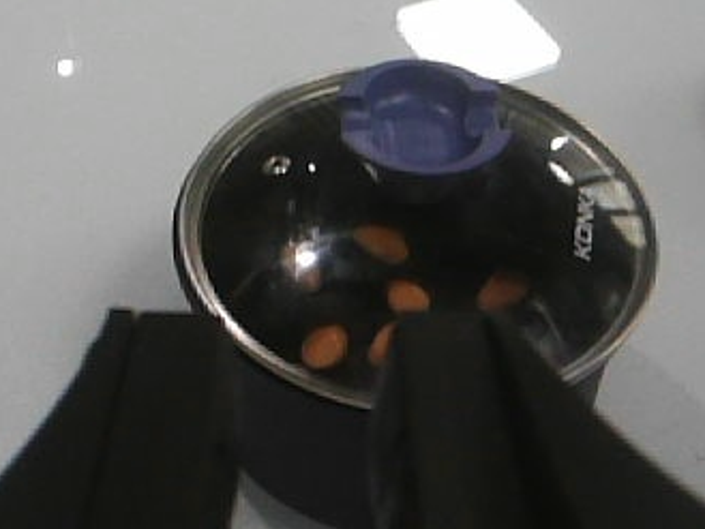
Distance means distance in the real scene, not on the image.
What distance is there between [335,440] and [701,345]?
199 mm

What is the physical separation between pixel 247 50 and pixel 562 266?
0.301m

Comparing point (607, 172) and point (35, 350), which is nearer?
point (607, 172)

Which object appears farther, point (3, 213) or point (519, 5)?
point (519, 5)

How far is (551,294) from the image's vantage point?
0.369m

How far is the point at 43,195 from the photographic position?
0.524 meters

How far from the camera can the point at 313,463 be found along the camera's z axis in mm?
375

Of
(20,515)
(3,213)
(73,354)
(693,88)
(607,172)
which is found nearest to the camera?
(20,515)

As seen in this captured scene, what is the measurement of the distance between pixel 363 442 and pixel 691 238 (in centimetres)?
24.2

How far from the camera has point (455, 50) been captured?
2.023ft

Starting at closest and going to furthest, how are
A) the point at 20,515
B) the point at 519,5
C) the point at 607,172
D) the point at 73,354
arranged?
the point at 20,515, the point at 607,172, the point at 73,354, the point at 519,5

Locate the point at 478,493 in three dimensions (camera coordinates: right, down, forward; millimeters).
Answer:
(11, 19, 93)

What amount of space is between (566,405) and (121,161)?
470 mm

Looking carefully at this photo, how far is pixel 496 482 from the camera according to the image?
0.310ft

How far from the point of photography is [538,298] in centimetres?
36.9

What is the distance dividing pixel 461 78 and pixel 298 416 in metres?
0.131

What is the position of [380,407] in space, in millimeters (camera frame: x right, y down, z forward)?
(3, 15, 114)

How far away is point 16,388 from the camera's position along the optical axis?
447 mm

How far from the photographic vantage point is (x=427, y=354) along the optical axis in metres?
0.110

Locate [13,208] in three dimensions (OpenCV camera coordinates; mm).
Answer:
(-168, -27, 517)

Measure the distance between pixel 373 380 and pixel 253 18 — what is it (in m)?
0.350

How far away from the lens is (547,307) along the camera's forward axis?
0.367 m

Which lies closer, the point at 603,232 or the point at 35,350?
the point at 603,232
